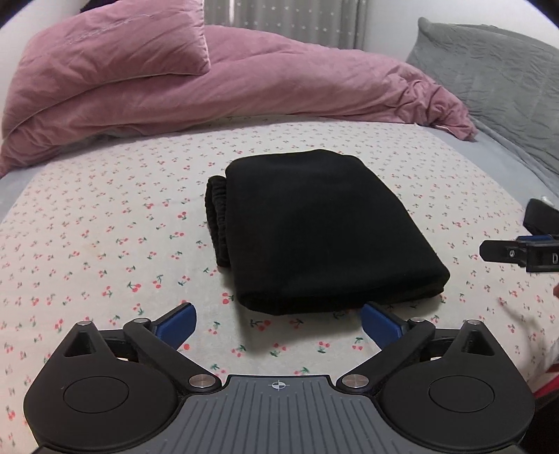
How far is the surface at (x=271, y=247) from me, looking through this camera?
The depth is 206 mm.
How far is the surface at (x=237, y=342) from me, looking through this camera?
The surface at (x=237, y=342) sits about 204 mm away.
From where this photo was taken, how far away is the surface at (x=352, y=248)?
It's roughly 217 mm from the lens.
